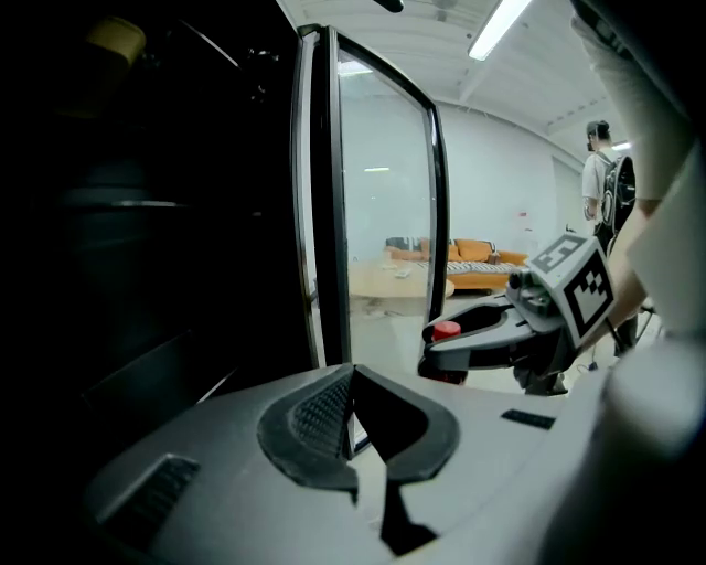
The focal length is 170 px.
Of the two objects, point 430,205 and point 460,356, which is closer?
point 460,356

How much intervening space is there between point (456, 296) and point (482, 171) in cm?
192.5

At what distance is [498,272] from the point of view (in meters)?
1.466

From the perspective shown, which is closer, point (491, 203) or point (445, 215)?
point (445, 215)

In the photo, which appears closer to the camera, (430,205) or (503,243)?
(430,205)

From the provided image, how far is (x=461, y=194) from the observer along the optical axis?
1.940m

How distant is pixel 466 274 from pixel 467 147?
196.9 cm

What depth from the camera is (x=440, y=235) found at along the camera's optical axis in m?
0.445

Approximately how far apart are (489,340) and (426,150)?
487 mm

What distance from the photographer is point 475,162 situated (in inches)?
70.23

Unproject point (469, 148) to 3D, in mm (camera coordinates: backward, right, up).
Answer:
(-1738, 1701, 1954)

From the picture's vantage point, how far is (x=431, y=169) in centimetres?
37.5

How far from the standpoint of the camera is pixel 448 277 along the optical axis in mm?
1544

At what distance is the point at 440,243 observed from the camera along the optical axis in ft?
1.487

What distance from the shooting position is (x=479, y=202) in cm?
192.7

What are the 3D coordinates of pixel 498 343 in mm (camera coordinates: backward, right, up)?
(-101, 114, -49)

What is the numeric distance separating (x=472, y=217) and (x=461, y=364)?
2.667 metres

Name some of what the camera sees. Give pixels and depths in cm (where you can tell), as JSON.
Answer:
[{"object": "cap", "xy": [446, 329], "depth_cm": 14.9}, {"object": "person", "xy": [601, 166]}]
